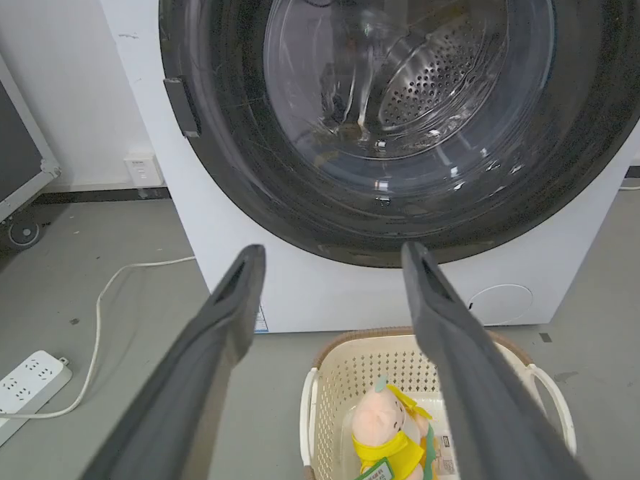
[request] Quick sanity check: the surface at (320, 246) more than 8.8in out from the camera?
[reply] yes
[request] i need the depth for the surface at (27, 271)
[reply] 971mm
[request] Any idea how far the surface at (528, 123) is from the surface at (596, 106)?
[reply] 68mm
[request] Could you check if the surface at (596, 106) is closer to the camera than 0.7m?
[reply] yes
